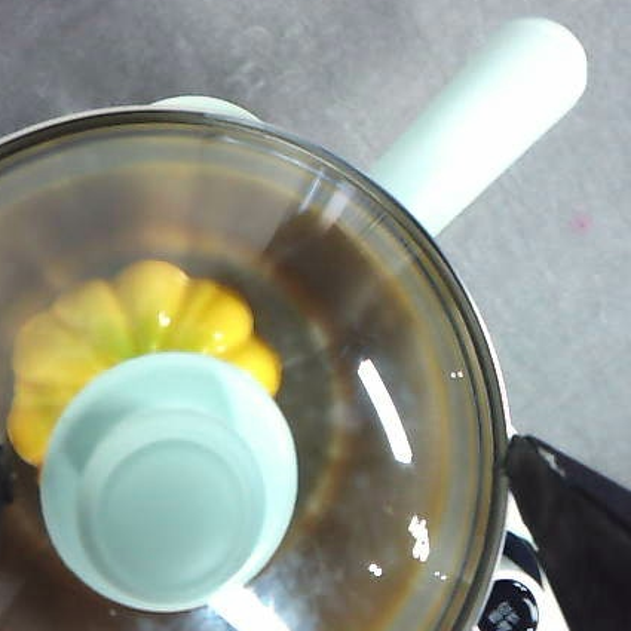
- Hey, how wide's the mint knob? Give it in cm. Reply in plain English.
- Somewhere near 4.5 cm.
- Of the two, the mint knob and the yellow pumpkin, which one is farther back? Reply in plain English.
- The yellow pumpkin is the farther one.
